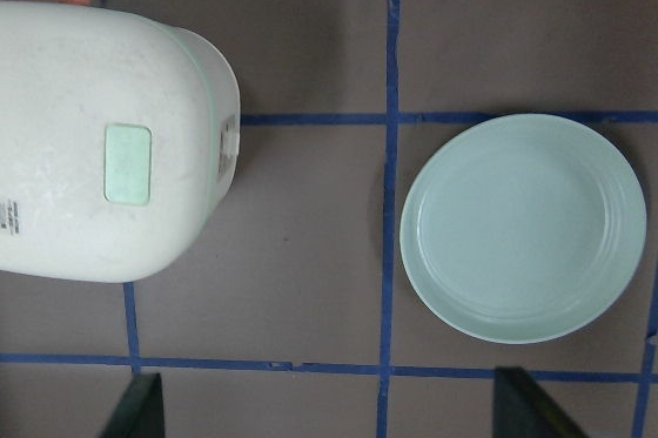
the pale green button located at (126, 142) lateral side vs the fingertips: Left.
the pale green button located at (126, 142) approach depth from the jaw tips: 5.8 in.
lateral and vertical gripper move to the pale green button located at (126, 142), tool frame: Left: 3.9 in and up: 2.7 in.
